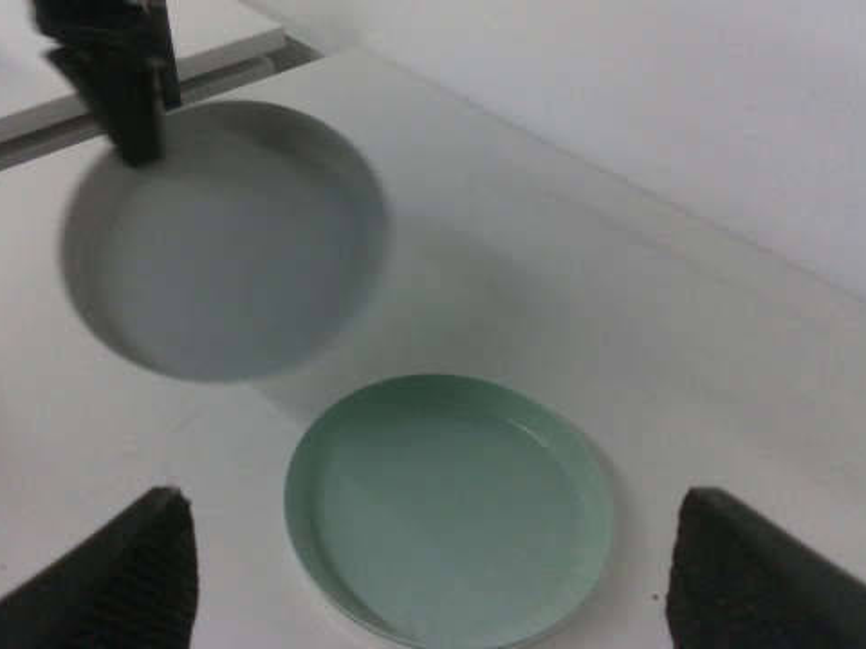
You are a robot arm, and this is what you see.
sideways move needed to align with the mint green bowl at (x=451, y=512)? Right: 1.0 inches
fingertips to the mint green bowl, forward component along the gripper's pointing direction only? Approximately 11.7 inches
